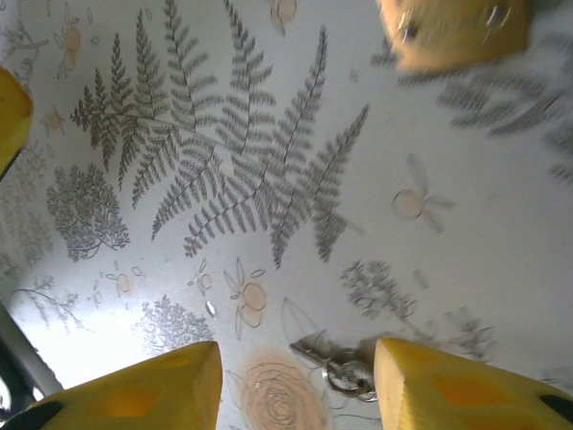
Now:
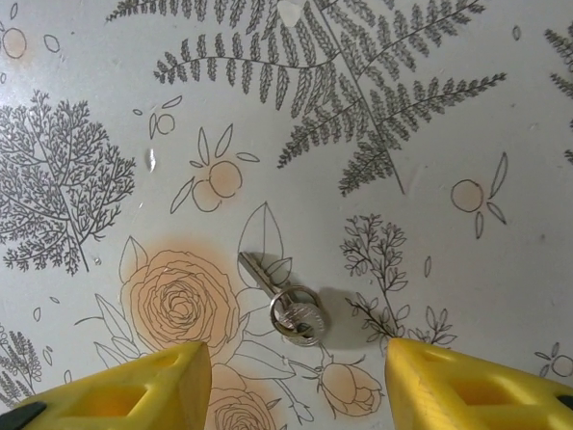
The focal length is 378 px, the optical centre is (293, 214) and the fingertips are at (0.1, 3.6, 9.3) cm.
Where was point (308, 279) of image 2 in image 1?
[345, 340]
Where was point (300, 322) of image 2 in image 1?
[357, 380]
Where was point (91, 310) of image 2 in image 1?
out of view
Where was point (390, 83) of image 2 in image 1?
[304, 166]
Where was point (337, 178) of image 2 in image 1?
[315, 252]
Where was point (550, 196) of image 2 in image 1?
[469, 161]
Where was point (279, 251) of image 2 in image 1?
[313, 329]
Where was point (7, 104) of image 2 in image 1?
[134, 321]
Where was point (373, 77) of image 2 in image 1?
[292, 170]
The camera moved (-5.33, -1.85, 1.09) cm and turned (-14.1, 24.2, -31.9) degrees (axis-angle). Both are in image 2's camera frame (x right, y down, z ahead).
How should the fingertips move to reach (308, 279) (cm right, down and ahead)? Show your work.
Same point in image 1: (345, 340)
Lens distortion: small
Corrected for the turn = (345, 340) rotated by (14.1, -24.2, 31.9) degrees = (140, 214)
Disparity in x = 140 - 308 = -168 px
Pixels from centre = 140 - 293 = -153 px
Depth = (focal length * move right - pixels from centre * move ahead) / disparity = (378 * (-5.33) - (-153) * 1.09) / (-168) = (-2014.74 - (-166.77)) / (-168) = -1847.97 / (-168) = 11.0 cm
Right of the camera = (x - centre x) * depth / focal length = (308 - 293) * 11.0 / 378 = 0.4 cm
Down from the camera = (y - centre y) * depth / focal length = (279 - 214) * 11.0 / 378 = 1.9 cm
Offset = (right, down, depth) - fingertips = (0.4, 1.9, 11.0) - (0.1, 3.6, 9.3) = (0.3, -1.7, 1.7) cm
Between the fingers? no
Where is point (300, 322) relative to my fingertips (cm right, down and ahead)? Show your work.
Same point in image 1: (357, 380)
Lens distortion: small
Corrected for the turn = (357, 380) rotated by (14.1, -24.2, 31.9) degrees = (131, 252)
Disparity in x = 131 - 300 = -169 px
Pixels from centre = 131 - 293 = -162 px
Depth = (focal length * move right - pixels from centre * move ahead) / disparity = (378 * (-5.33) - (-162) * 1.09) / (-169) = (-2014.74 - (-176.58)) / (-169) = -1838.16 / (-169) = 10.9 cm
Right of the camera = (x - centre x) * depth / focal length = (300 - 293) * 10.9 / 378 = 0.2 cm
Down from the camera = (y - centre y) * depth / focal length = (322 - 214) * 10.9 / 378 = 3.1 cm
Offset = (right, down, depth) - fingertips = (0.2, 3.1, 10.9) - (0.1, 3.6, 9.3) = (0.1, -0.5, 1.6) cm
Between the fingers? no
